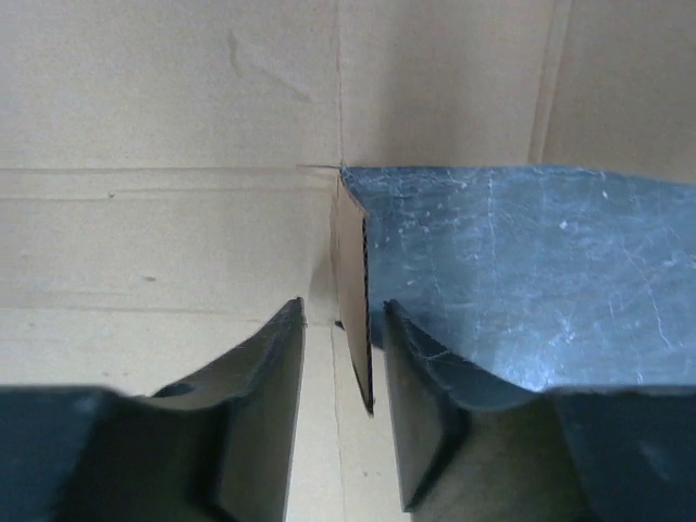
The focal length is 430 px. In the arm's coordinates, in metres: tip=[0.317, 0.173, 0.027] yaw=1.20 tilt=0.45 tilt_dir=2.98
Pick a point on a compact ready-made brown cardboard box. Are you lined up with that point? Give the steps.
Compact ready-made brown cardboard box: at (177, 135)
Going straight down, the gripper lands at: (344, 301)
Error right in the image: about -0.058 m
Error up in the image: about 0.057 m
Image right, in the arm's axes = (cos(yaw), sin(yaw)) = (cos(1.20), sin(1.20)) = (0.362, 0.932)
Image up, in the arm's axes = (-sin(yaw), cos(yaw)) = (-0.932, 0.362)
Move = error right * image right + error up * image up = -0.058 * (0.362, 0.932) + 0.057 * (-0.932, 0.362) = (-0.074, -0.033) m
Goal = tip + move = (0.317, 0.173) + (-0.074, -0.033) = (0.243, 0.140) m
Distance to move = sqrt((-0.074)^2 + (-0.033)^2) = 0.081 m
Lined up (within 0.02 m)? 0.081 >= 0.02, so no
